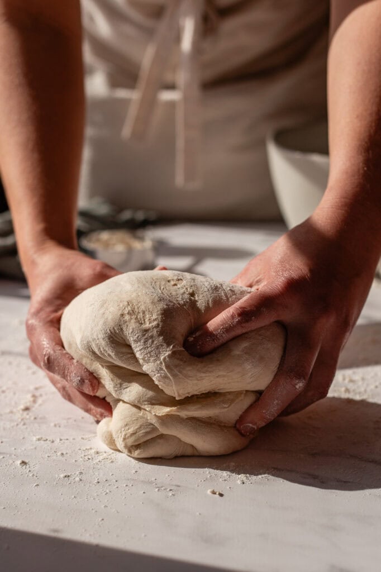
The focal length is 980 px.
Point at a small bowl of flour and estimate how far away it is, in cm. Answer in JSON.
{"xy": [120, 248], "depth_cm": 124.5}
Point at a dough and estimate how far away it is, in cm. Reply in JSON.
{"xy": [163, 368], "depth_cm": 78.9}
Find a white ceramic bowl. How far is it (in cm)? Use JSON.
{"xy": [299, 168], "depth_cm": 122.8}
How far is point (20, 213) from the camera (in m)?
0.988
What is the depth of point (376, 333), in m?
1.088
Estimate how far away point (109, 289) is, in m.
0.832
